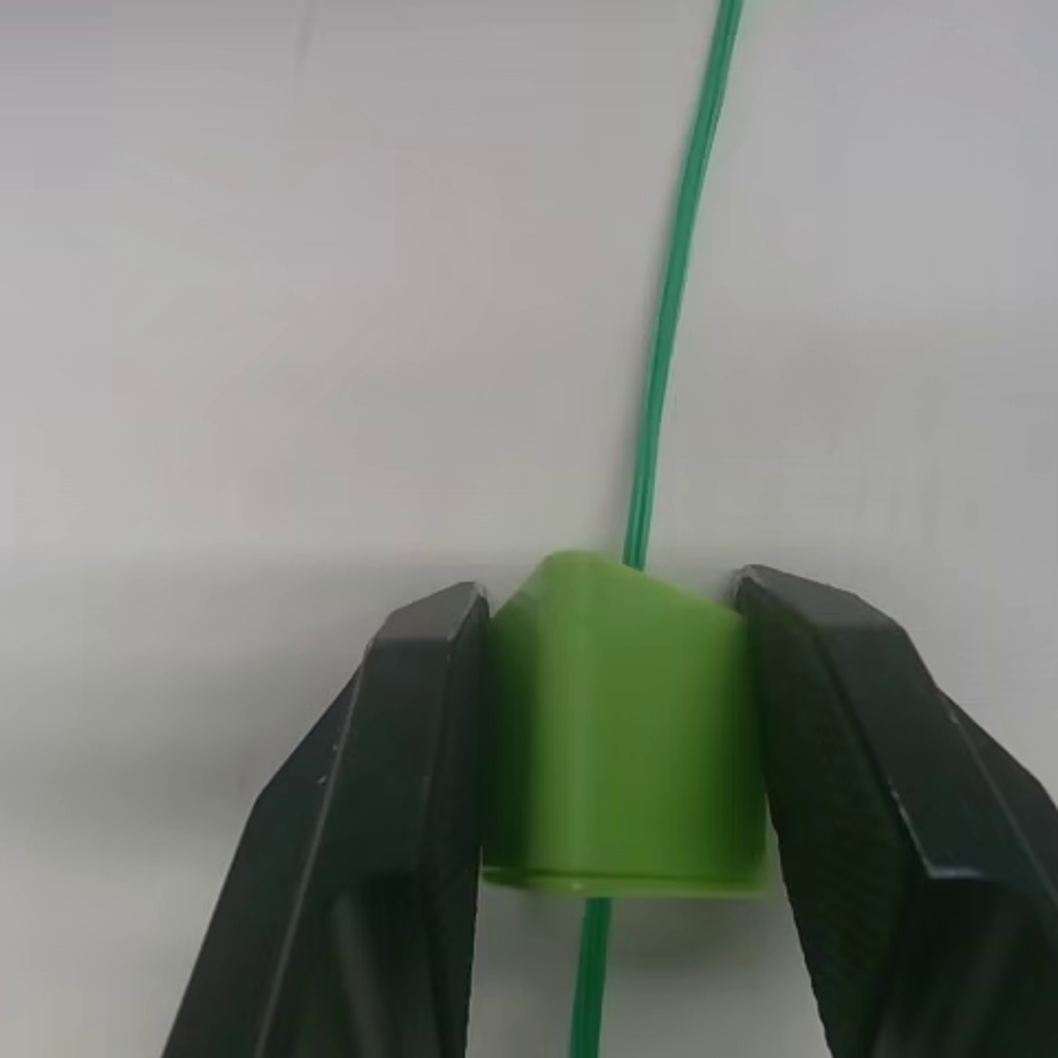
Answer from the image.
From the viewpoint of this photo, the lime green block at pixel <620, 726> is 80 millimeters away.
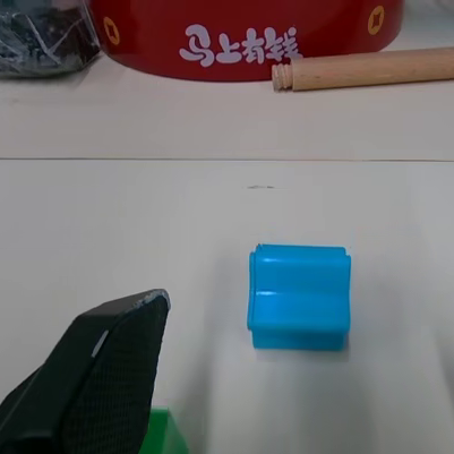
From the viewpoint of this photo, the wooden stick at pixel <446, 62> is 238 millimeters away.
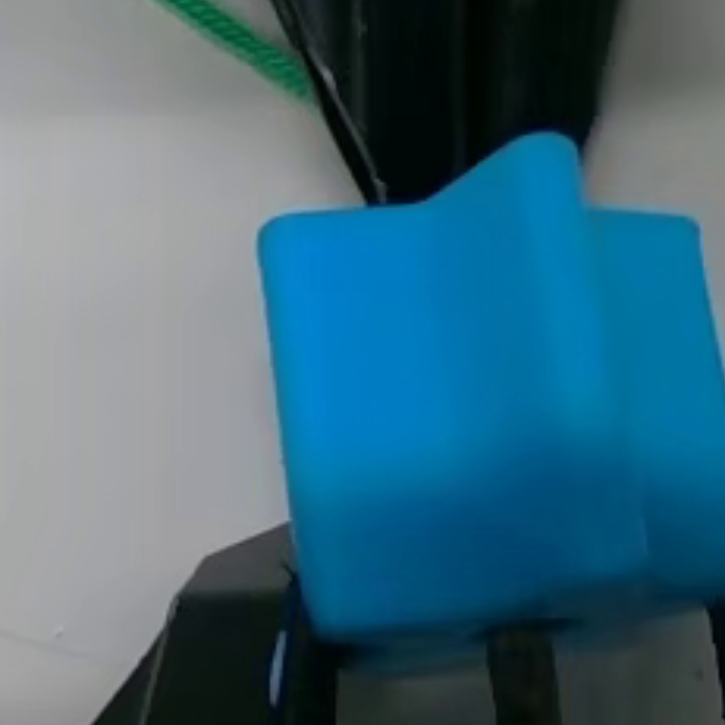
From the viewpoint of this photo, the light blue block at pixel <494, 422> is 76 millimeters away.
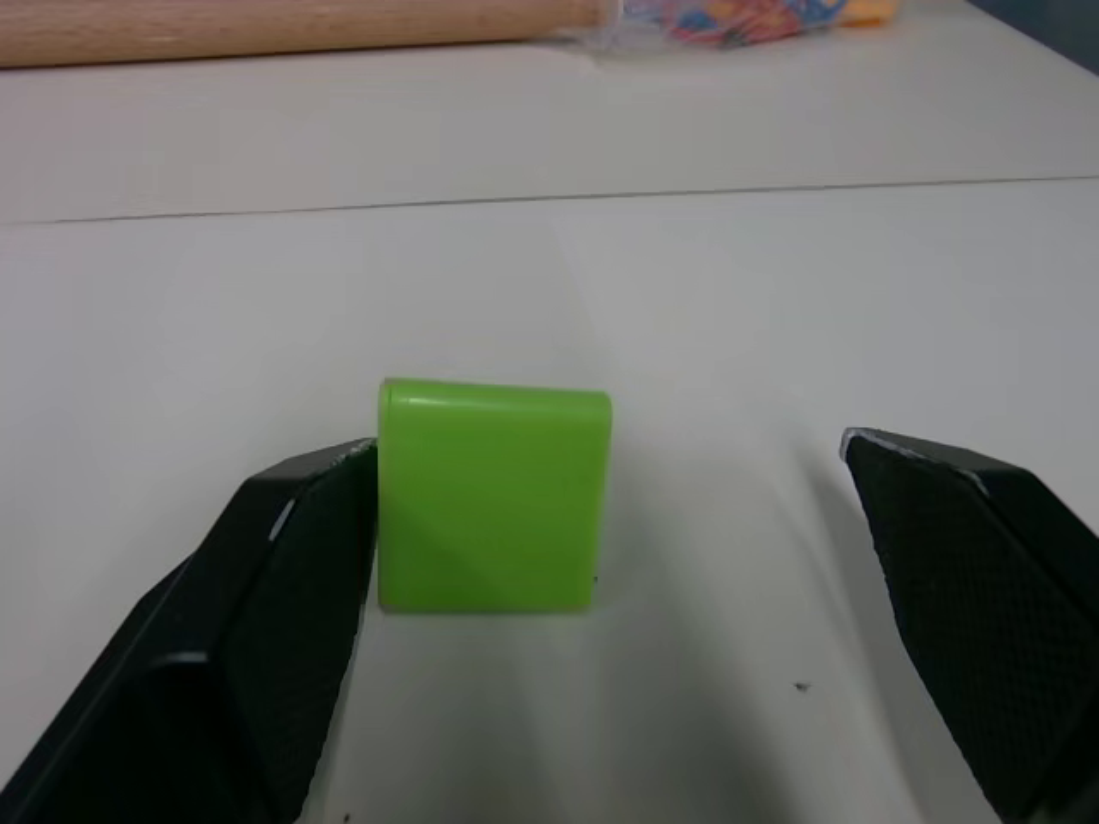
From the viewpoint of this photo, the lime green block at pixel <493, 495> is 90 millimeters away.
